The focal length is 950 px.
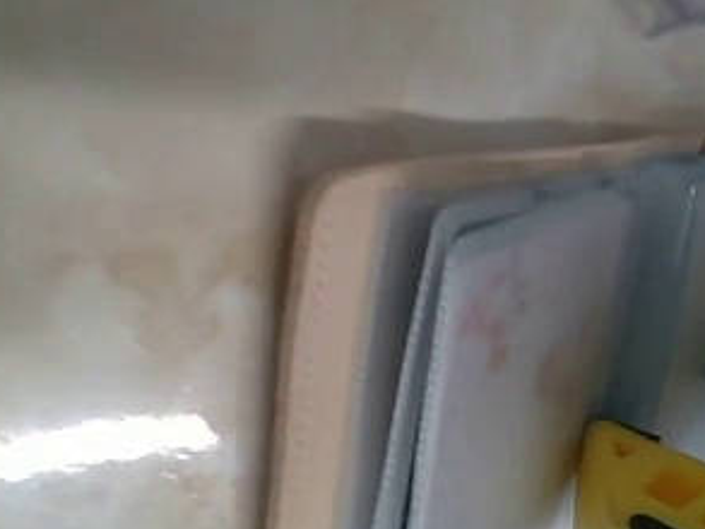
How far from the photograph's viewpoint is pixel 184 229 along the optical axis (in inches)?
5.03

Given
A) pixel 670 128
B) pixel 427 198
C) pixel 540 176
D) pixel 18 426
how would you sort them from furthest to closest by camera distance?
pixel 670 128
pixel 540 176
pixel 427 198
pixel 18 426

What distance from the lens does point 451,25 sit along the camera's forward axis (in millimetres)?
144

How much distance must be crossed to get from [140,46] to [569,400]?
107 mm

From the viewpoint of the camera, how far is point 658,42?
175 millimetres

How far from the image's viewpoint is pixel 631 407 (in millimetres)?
195

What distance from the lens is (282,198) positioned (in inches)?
5.34

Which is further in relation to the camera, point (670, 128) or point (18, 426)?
point (670, 128)

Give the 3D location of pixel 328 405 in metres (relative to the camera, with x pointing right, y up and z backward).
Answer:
(-0.004, -0.022, -0.145)

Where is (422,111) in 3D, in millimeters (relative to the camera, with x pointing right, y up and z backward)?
(11, 23, -146)

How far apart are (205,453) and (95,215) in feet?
0.14

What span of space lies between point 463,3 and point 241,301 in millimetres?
56

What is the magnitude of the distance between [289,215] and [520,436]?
2.65 inches

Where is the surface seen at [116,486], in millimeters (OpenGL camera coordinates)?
(-34, -32, -135)

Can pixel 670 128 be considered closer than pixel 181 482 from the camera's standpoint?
No

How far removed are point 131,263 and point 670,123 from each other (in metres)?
0.11

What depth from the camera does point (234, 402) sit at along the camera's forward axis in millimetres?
142

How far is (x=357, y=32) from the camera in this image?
0.441ft

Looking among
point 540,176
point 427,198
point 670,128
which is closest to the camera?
point 427,198

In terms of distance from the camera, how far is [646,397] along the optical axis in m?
0.20

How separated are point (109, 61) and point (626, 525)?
0.365ft

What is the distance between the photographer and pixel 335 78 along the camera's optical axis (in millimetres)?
135
